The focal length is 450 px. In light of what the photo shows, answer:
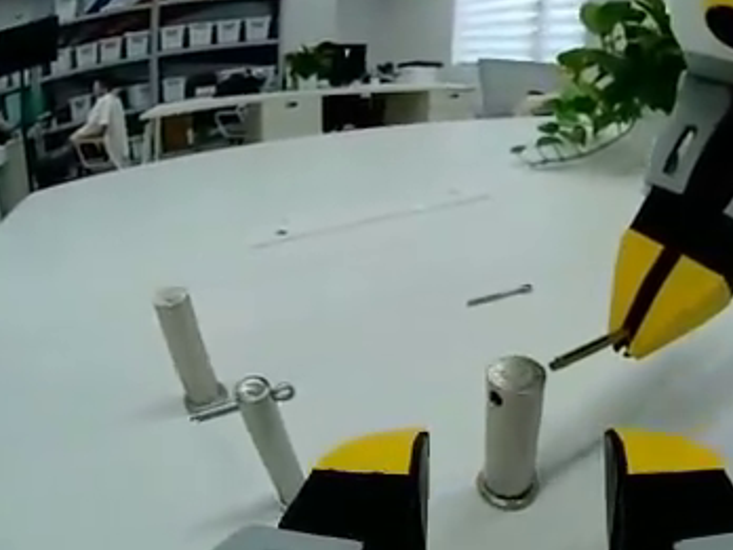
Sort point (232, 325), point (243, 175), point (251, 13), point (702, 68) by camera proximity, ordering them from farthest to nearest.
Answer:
point (251, 13) → point (243, 175) → point (232, 325) → point (702, 68)

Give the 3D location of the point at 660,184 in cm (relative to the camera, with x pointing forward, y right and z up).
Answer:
(15.0, 11.8, 3.7)

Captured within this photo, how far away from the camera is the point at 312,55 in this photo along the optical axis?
3.24 metres

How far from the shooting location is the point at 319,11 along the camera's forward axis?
488.9 cm

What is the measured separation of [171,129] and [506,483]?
5094mm

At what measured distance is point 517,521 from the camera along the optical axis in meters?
0.15

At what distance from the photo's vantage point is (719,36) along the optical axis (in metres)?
0.10

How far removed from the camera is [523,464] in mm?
149

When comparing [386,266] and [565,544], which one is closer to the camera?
[565,544]

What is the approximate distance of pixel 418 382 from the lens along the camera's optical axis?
9.34 inches

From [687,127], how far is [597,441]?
15.1cm

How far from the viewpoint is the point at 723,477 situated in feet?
0.20

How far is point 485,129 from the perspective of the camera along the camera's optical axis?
40.43 inches

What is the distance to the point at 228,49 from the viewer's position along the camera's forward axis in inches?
182.13

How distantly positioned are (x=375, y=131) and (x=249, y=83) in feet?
9.62

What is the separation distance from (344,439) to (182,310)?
0.10m

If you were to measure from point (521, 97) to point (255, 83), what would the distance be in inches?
104.95

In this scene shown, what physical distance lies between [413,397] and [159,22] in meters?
5.51

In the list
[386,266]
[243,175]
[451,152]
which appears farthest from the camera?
[451,152]

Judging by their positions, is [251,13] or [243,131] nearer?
[243,131]

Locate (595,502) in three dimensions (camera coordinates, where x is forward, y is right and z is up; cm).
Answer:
(14.9, 8.5, -9.7)

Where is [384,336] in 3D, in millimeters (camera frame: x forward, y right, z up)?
(280, 10, -38)
